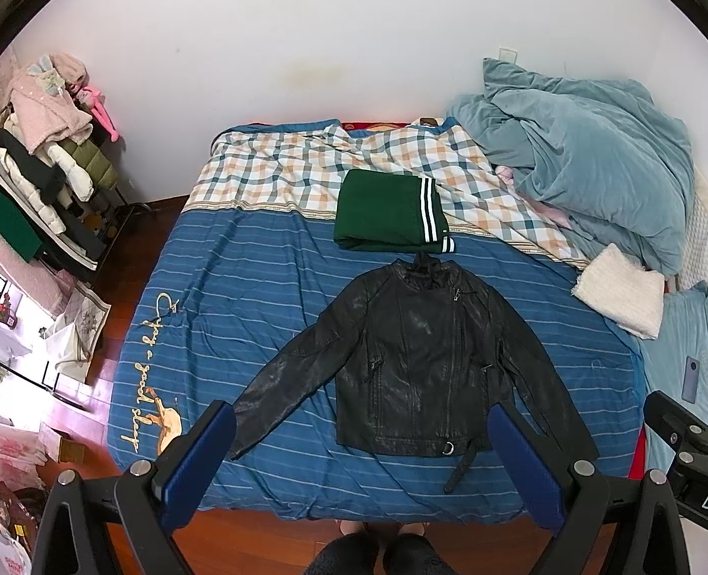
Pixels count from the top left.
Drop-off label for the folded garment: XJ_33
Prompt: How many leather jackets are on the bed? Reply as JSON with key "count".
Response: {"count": 1}

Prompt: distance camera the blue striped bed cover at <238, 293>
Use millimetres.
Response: Somewhere near 745 millimeters.

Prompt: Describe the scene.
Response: A robot's camera looks down at a bed in a room with pale walls and a reddish-brown floor. Clothing is laid out on the bed, with a bunched-up light blue blanket to the right and a crowded clothes rack to the left. A person's feet and dark-clothed legs are visible at the bottom, between the gripper's fingers.

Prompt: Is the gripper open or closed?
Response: The gripper is open.

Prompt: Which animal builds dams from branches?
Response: The beaver

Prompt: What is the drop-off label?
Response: The drop-off label is XJ_33.

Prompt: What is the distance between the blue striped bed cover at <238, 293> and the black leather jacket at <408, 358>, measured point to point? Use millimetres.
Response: Just about 446 millimeters.

